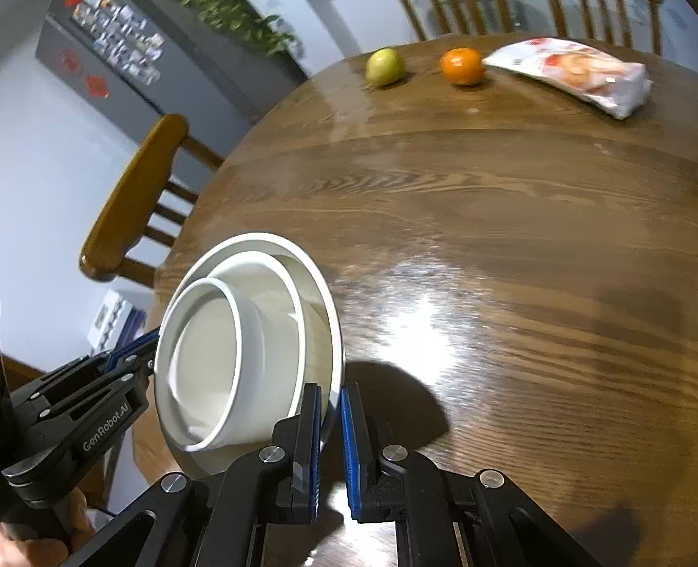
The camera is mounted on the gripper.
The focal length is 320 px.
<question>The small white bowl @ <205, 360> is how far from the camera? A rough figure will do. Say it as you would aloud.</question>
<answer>One hundred sixty-two millimetres</answer>
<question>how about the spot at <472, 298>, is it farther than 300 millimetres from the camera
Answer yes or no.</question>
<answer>No</answer>
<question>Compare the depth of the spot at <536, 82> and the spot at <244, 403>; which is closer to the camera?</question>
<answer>The spot at <244, 403></answer>
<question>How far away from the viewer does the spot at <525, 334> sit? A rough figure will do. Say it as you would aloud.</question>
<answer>One hundred ninety-four millimetres</answer>
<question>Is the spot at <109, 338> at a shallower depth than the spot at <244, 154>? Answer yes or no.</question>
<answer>No</answer>
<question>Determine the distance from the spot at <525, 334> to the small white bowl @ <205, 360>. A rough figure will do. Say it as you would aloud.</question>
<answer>Two hundred eight millimetres</answer>
